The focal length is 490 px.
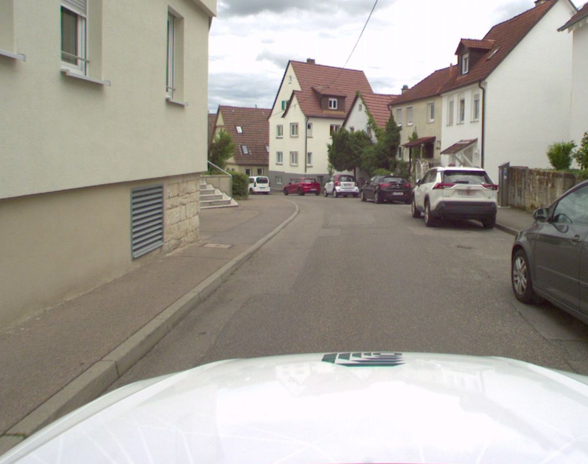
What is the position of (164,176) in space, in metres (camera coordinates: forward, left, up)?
(7.91, 1.96, 0.88)

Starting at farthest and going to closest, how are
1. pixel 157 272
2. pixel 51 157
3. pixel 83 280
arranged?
pixel 157 272, pixel 83 280, pixel 51 157

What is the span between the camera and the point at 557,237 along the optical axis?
181 inches

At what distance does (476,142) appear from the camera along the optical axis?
2301cm

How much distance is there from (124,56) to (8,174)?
8.37ft

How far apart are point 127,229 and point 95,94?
1837mm

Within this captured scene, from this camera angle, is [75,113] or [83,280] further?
[83,280]

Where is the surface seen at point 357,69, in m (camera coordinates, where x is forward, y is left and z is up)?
(54.41, -7.36, 18.57)

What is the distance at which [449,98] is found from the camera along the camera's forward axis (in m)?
26.5

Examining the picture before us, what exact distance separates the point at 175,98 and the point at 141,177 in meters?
2.08

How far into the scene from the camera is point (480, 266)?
754 centimetres

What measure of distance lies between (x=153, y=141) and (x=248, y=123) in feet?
179

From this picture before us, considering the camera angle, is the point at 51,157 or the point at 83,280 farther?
the point at 83,280

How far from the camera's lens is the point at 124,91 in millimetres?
6348

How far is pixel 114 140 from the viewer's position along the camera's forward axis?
6.19 metres

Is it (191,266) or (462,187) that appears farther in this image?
(462,187)

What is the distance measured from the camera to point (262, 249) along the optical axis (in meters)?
9.50

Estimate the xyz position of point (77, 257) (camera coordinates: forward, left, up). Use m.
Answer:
(5.67, 2.26, -0.24)

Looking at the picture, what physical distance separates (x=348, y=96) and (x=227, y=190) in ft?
108

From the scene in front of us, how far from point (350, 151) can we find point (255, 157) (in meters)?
23.2

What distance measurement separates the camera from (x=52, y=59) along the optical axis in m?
4.82

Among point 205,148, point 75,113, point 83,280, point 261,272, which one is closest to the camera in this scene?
point 75,113

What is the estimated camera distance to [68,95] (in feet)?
16.9
